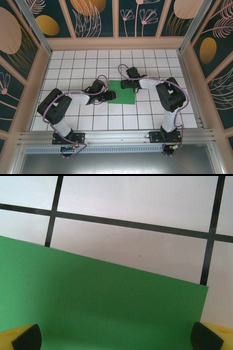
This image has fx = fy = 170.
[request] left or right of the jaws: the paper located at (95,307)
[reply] left
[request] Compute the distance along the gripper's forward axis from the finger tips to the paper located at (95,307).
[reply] 15 mm
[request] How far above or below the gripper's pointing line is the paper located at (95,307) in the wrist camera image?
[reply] 6 mm up
